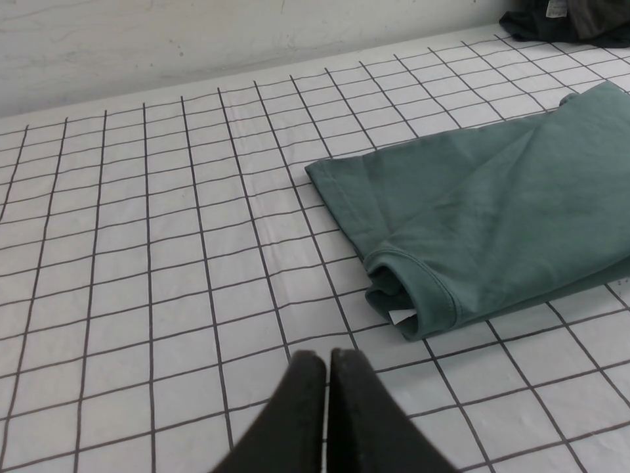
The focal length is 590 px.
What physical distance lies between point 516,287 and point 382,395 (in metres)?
0.316

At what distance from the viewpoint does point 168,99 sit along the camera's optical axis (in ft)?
2.503

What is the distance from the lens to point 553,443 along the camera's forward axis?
0.344 m

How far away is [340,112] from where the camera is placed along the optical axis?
2.248ft

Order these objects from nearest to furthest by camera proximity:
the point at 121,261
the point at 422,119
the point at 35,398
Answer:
the point at 35,398 < the point at 121,261 < the point at 422,119

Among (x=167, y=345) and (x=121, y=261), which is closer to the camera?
(x=167, y=345)

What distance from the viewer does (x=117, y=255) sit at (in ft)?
1.723

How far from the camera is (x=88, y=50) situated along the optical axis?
0.763 metres

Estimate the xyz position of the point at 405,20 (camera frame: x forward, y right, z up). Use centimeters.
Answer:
(81.5, 12.4, 29.4)

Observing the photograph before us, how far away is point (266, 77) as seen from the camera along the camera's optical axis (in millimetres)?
782

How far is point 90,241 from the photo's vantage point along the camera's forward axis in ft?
1.787

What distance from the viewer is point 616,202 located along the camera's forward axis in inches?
16.91

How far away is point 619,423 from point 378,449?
0.332 m

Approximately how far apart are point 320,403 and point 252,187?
50.2 centimetres

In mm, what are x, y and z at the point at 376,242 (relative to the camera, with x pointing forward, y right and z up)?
(481, 50, -5)

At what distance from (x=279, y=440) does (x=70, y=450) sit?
1.142 ft

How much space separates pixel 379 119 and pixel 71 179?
340mm

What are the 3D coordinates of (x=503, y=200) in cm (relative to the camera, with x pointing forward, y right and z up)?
(45.5, 14.4, 2.8)

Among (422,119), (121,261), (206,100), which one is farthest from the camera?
(206,100)

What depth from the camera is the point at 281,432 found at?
0.083 meters

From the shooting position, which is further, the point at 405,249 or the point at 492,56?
the point at 492,56

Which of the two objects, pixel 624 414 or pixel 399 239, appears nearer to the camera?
pixel 624 414

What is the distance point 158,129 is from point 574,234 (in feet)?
1.588
